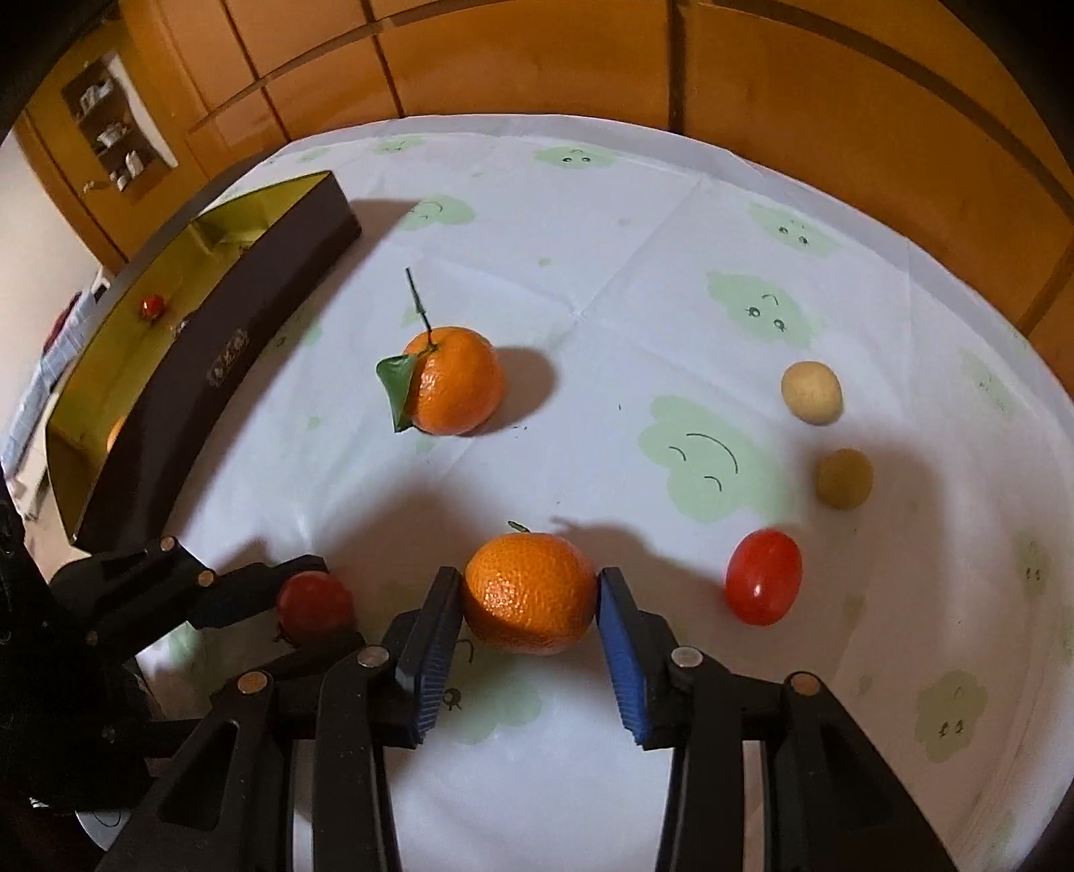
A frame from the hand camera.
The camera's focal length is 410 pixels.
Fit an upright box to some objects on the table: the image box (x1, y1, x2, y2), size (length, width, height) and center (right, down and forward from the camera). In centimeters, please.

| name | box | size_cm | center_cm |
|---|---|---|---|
| small beige round fruit | [816, 448, 873, 510] | [2.2, 2.1, 1.7] | [11.9, 1.5, 12.8] |
| small beige round fruit | [781, 361, 843, 426] | [2.5, 2.2, 2.0] | [11.4, -1.9, 14.5] |

